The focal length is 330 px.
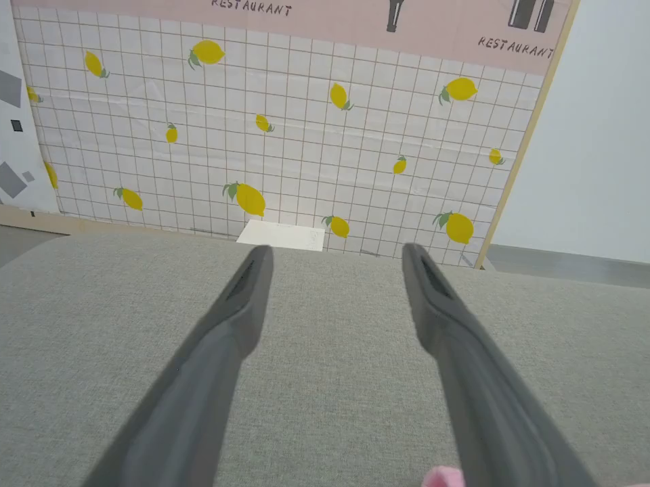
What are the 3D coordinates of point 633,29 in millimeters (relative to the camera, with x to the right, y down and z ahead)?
(809, -561, 797)

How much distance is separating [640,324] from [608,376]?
0.446ft

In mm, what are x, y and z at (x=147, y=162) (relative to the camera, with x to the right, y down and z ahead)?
(-473, -217, 862)

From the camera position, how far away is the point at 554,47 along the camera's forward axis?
694mm

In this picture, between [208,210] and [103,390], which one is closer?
[103,390]

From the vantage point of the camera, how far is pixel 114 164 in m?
0.868

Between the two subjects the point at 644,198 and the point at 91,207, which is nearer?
the point at 91,207

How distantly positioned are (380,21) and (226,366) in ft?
2.646

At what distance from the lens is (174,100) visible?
2.558 ft

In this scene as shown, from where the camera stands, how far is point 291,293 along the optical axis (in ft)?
1.105

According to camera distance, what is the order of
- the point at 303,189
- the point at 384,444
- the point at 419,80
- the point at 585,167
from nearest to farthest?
the point at 384,444, the point at 419,80, the point at 303,189, the point at 585,167

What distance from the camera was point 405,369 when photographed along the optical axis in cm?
26.7

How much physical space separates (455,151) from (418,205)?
0.166m

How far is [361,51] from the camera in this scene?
0.714m

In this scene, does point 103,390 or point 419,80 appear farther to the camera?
point 419,80

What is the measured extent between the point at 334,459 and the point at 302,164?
0.731 metres

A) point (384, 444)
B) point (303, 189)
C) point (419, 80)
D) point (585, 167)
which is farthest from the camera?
point (585, 167)

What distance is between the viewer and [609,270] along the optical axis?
3.826ft

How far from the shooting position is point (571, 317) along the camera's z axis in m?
0.358

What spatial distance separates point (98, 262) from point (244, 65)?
1.893 ft

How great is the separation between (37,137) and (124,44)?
1.216 feet

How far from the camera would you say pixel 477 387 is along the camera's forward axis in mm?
63

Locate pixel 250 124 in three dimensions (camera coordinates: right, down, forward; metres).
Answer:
(-0.185, -0.296, 0.803)
